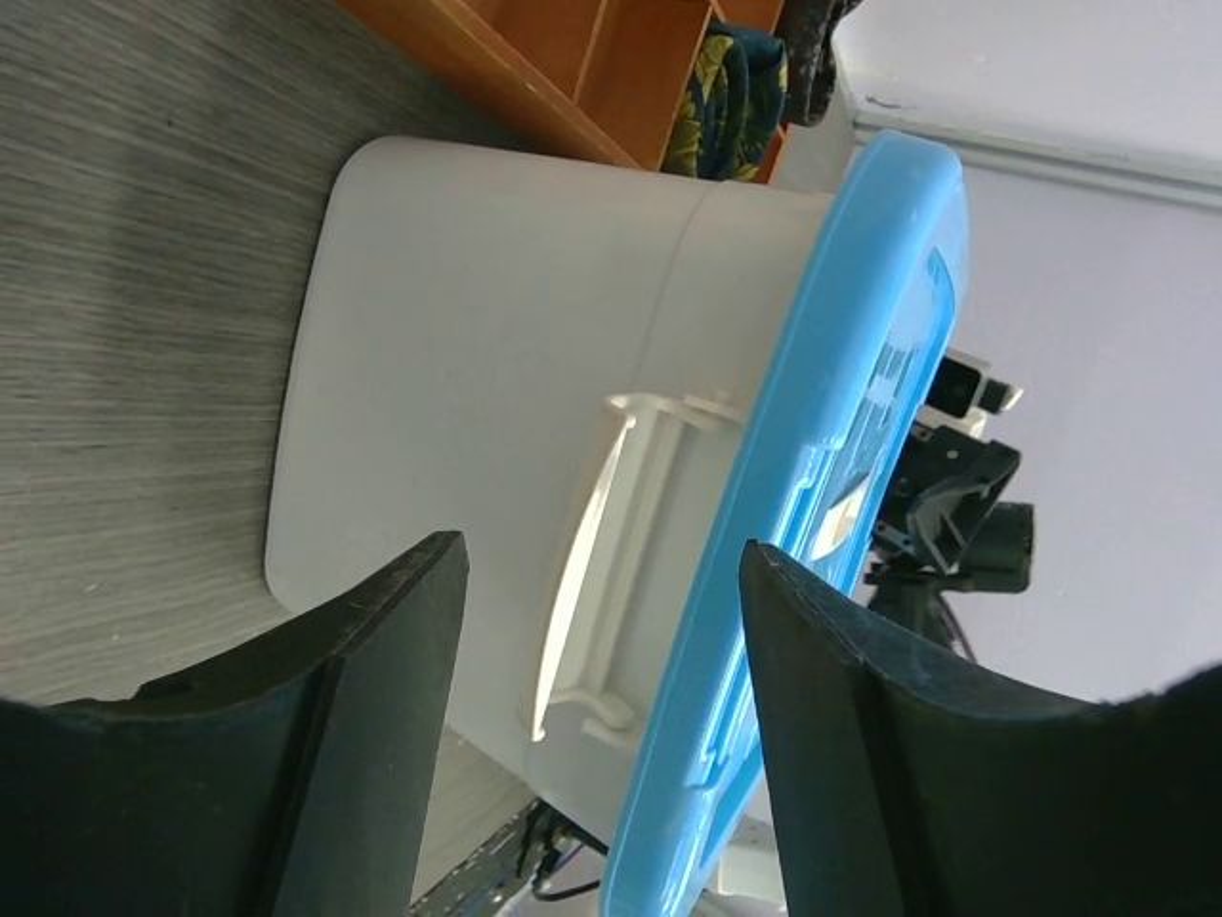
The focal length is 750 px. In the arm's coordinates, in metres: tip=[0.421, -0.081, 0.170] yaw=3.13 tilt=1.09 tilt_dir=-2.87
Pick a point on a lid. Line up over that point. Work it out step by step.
Lid: at (881, 291)
Where the gripper would land: (128, 363)
Error right in the image: about 0.061 m
Error up in the image: about 0.039 m
Image right, in the arm's axes = (cos(yaw), sin(yaw)) = (cos(3.13), sin(3.13)) = (-1.000, 0.012)
Image up, in the arm's axes = (-sin(yaw), cos(yaw)) = (-0.012, -1.000)
Move = error right * image right + error up * image up = 0.061 * (-1.000, 0.012) + 0.039 * (-0.012, -1.000) = (-0.061, -0.038) m
Goal = tip + move = (0.421, -0.081) + (-0.061, -0.038) = (0.360, -0.119) m
Length of the move = sqrt((-0.061)^2 + (-0.038)^2) = 0.072 m
Already lined up (within 0.02 m)? 0.072 >= 0.02, so no
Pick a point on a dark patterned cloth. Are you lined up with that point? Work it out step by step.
Dark patterned cloth: at (808, 104)
Where the gripper would land: (128, 363)
Error right in the image: about 0.367 m
Error up in the image: about 0.017 m
Image right, in the arm's axes = (cos(yaw), sin(yaw)) = (cos(3.13), sin(3.13)) = (-1.000, 0.012)
Image up, in the arm's axes = (-sin(yaw), cos(yaw)) = (-0.012, -1.000)
Move = error right * image right + error up * image up = 0.367 * (-1.000, 0.012) + 0.017 * (-0.012, -1.000) = (-0.367, -0.013) m
Goal = tip + move = (0.421, -0.081) + (-0.367, -0.013) = (0.054, -0.094) m
Length of the move = sqrt((-0.367)^2 + (-0.013)^2) = 0.367 m
Lined up (within 0.02 m)? 0.367 >= 0.02, so no
